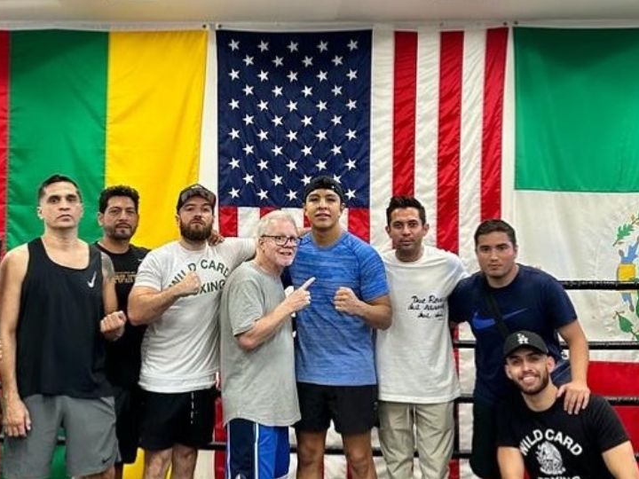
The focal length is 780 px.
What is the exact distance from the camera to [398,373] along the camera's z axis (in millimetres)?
3203

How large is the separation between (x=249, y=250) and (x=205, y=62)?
173 centimetres

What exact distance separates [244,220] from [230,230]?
0.10 meters

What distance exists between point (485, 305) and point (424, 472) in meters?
0.79

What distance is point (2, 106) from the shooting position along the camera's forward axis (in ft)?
14.7

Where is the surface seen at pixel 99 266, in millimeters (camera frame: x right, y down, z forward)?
(-824, 102, 2880)

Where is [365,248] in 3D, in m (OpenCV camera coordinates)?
(0.18, 0.04, 3.14)

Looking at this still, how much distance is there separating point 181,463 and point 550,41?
3.15 meters

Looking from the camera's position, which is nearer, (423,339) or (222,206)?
(423,339)

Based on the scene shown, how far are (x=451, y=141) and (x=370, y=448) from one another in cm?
204

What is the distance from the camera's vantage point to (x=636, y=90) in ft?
14.9

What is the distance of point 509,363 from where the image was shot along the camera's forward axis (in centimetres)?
282

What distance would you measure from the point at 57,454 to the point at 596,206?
3.35m

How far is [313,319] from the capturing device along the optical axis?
10.1 ft

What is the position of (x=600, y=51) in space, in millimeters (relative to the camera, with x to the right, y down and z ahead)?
(1613, -1085, 4541)

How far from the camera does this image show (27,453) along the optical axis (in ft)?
8.92

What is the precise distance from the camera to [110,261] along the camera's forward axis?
301 cm

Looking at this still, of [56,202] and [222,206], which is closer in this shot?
[56,202]

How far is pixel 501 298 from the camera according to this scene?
3.05 metres

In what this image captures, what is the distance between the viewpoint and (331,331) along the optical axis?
3062 mm
